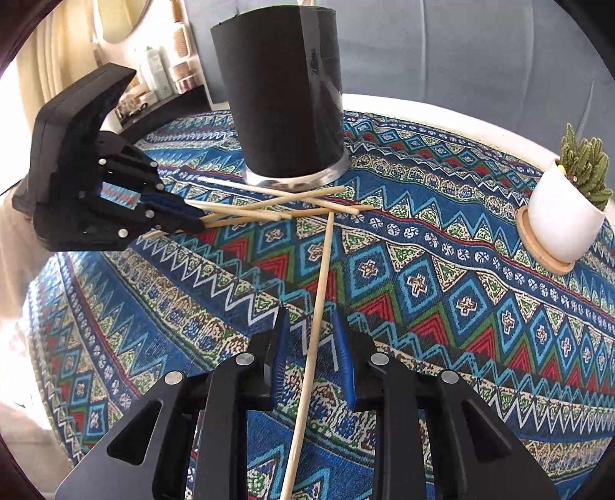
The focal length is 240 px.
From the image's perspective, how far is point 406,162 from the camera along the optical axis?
220 mm

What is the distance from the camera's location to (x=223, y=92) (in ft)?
1.71

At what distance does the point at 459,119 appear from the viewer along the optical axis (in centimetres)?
32.7

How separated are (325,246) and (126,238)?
0.14m

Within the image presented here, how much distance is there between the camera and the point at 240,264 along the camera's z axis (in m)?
0.16

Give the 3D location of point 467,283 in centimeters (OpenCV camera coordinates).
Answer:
(10.8, 1.8, 13.2)

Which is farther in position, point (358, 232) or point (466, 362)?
point (358, 232)

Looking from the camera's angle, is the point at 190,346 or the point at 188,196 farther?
the point at 188,196

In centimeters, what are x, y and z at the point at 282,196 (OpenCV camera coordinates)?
(-2.2, -5.3, 20.6)

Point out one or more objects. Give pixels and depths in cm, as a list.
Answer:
- holder (281,96): 14.7 cm
- round table (442,112): 33.7 cm

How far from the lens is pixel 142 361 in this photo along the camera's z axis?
0.398 ft

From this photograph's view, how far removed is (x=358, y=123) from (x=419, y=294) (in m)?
0.26

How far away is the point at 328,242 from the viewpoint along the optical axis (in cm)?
16.7

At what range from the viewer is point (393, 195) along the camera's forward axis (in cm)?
19.4

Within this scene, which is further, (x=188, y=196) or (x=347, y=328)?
(x=188, y=196)

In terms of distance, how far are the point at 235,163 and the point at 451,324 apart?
272mm

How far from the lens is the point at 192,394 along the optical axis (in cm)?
6.3

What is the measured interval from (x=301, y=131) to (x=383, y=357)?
17.0cm
